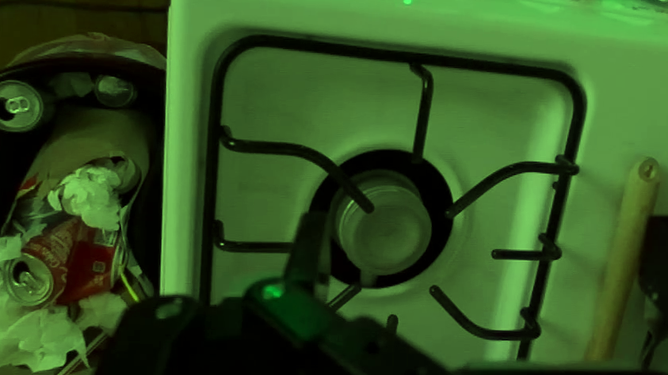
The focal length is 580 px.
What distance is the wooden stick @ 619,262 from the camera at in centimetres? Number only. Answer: 38.8
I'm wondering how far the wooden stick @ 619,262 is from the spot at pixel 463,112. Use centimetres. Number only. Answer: 15.4
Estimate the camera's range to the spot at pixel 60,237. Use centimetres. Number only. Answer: 59.3
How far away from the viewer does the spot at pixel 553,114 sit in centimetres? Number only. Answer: 36.5
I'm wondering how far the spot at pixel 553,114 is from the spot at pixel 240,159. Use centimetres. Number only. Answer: 19.9
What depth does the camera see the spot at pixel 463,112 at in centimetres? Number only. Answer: 35.8
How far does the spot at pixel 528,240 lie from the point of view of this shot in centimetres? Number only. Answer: 39.3
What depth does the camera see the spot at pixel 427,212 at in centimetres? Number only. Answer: 37.3
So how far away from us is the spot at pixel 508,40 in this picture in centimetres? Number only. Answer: 33.7
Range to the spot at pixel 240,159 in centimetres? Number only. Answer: 34.2
